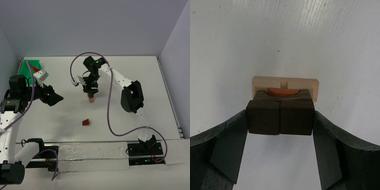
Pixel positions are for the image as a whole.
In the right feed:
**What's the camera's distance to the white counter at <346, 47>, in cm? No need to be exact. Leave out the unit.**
20

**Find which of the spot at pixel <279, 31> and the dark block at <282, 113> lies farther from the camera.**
spot at pixel <279, 31>

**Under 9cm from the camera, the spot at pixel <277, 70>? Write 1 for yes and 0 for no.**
0

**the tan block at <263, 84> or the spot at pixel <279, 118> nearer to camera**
spot at pixel <279, 118>

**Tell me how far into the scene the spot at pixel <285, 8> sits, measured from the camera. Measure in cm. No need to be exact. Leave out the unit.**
19

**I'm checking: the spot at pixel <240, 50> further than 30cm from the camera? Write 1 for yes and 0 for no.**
0

